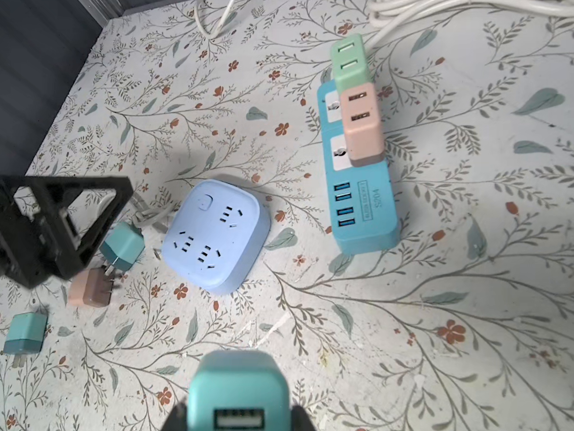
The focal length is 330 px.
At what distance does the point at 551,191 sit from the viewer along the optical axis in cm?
26.1

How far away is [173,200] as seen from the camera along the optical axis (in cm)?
38.8

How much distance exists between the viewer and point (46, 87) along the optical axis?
602 millimetres

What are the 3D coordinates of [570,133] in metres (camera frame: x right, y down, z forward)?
(0.202, -0.054, 0.274)

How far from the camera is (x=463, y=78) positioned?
1.058 ft

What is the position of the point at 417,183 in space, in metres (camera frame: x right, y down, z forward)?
(0.107, -0.024, 0.296)

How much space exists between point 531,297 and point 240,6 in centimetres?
48.9

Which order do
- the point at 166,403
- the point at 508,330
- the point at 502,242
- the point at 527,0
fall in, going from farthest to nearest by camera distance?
the point at 527,0
the point at 166,403
the point at 502,242
the point at 508,330

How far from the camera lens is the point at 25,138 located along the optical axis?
577 millimetres

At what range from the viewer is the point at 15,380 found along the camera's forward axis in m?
0.36

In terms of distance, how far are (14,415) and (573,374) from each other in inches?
21.02

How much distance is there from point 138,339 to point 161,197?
16.4 cm

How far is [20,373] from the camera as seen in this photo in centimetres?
36.3

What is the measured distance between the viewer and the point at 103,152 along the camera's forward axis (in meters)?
0.48

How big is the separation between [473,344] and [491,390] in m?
0.03

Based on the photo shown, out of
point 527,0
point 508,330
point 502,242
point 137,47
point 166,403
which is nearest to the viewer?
point 508,330

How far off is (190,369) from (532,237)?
0.951 feet

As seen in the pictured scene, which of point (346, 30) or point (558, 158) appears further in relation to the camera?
point (346, 30)

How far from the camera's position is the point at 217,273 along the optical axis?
0.950 feet

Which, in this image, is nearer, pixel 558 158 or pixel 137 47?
pixel 558 158

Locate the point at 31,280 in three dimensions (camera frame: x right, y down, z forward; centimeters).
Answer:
(-17.4, 4.1, 19.6)

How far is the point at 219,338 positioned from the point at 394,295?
0.16 metres
